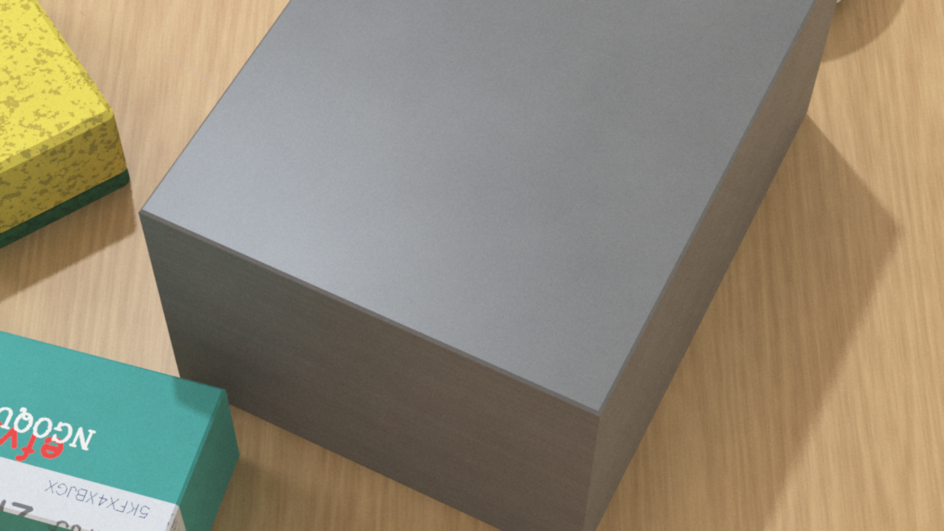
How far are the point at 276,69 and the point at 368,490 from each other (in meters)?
0.119

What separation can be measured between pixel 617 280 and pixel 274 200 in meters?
0.086

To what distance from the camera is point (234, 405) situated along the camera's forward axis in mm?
529

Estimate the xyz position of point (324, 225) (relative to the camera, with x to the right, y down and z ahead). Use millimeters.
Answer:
(-36, -10, 458)

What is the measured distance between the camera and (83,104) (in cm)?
54.1

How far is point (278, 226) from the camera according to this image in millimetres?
458

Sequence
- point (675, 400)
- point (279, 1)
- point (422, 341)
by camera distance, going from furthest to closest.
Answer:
point (279, 1) > point (675, 400) > point (422, 341)

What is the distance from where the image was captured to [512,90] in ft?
1.575

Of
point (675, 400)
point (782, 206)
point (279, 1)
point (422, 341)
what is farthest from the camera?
point (279, 1)

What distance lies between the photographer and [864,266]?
558 millimetres

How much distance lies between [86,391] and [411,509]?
0.094 meters

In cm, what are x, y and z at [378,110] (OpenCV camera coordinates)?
(-2.4, -3.9, 47.6)

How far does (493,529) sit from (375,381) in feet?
0.212

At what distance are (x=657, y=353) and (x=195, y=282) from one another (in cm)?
11.9

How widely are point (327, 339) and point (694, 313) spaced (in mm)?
112

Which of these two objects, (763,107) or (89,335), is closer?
(763,107)

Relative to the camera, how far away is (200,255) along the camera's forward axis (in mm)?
463

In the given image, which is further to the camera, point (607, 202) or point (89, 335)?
point (89, 335)

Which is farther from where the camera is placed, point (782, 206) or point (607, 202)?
point (782, 206)

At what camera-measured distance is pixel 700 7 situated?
49.5cm

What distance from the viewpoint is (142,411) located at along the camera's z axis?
485 millimetres

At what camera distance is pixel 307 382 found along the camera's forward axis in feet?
1.618

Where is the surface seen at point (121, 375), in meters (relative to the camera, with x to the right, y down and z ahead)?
(-0.091, 0.029, 0.490)
